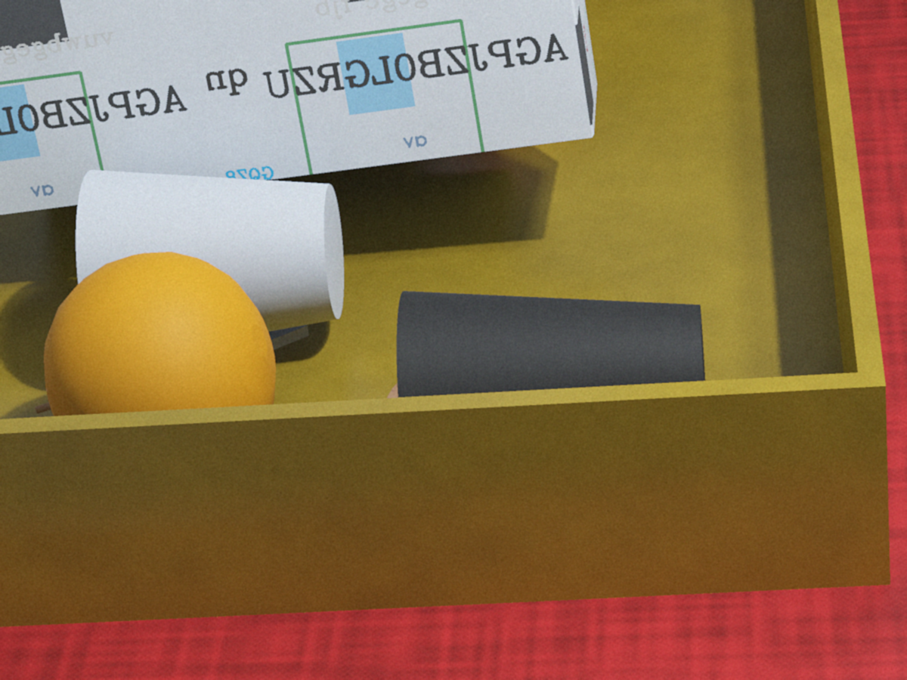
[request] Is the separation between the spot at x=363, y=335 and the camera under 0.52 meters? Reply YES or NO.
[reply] NO
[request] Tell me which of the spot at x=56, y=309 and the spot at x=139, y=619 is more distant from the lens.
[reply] the spot at x=56, y=309
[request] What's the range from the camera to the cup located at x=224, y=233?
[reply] 1.006 meters
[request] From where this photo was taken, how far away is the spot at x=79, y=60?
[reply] 1.040 meters
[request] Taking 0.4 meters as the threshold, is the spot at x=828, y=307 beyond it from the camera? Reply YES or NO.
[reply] YES
